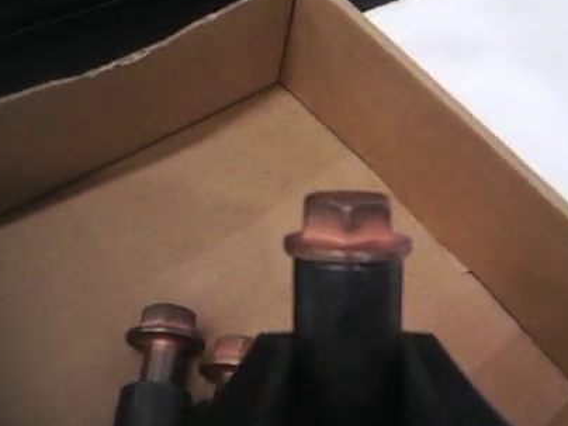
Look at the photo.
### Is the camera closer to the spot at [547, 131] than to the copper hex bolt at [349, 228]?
no

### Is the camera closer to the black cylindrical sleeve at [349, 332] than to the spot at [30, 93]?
yes

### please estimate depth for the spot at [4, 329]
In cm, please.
19.1 cm

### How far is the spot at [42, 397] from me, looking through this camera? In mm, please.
183 mm

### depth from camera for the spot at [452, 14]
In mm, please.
281 mm

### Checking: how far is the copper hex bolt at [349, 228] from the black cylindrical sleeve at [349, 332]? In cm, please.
1.6 cm

